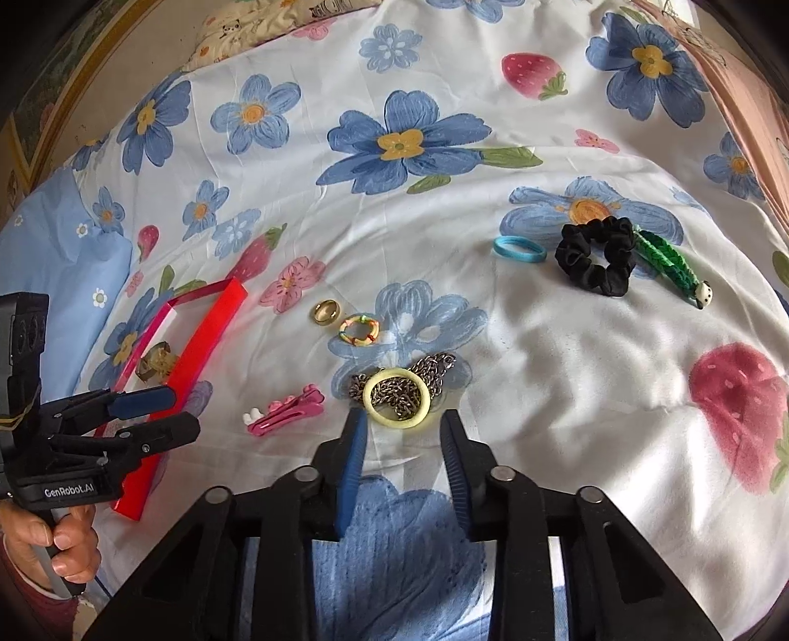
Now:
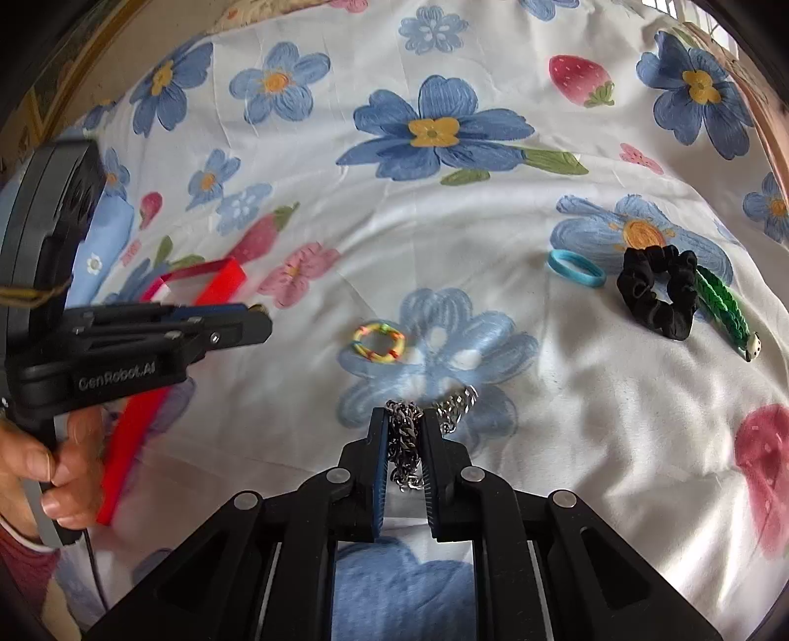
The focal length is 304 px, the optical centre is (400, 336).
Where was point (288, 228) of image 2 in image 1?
[279, 246]
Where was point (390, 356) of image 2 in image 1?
[368, 340]
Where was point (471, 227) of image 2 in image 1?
[431, 227]
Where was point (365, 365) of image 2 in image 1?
[349, 349]
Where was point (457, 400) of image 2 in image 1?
[422, 365]
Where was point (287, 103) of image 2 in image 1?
[266, 132]
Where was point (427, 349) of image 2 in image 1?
[398, 331]
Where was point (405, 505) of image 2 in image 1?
[387, 452]
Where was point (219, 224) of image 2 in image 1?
[216, 249]
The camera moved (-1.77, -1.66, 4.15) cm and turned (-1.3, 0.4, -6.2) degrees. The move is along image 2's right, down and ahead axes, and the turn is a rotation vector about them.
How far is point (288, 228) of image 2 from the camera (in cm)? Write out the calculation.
In image 1: (279, 246)
Lens distortion: too large to triangulate
Depth ≈ 30.8 cm
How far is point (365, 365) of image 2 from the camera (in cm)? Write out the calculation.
In image 1: (349, 349)
Lens distortion: small
With the camera's turn undone = (349, 349) rotated by (1.3, -0.4, 6.2) degrees = (346, 336)
Parallax in y = 336 − 365 = -29 px
Pixels from centre = 336 − 336 = 0 px
Depth = (focal length × move down − pixels from centre × move ahead) / parallax = (304 × (-1.66) − 0 × 4.15) / (-29) = (-504.64 − 0) / (-29) = -504.64 / (-29) = 17.4 cm
